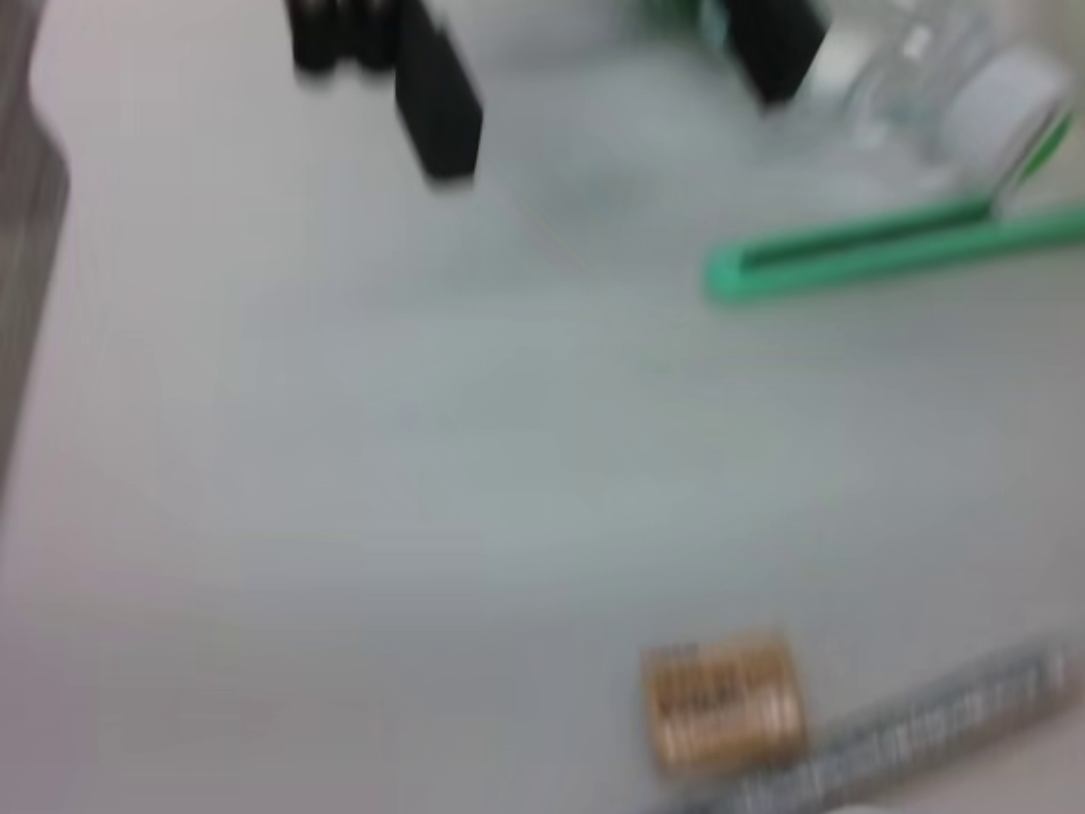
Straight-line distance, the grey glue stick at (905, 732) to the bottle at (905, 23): 17.7 centimetres.
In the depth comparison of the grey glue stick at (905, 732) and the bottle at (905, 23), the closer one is the grey glue stick.
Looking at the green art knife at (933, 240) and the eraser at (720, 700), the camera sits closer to the eraser.
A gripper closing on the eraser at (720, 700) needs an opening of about 3.2 centimetres.
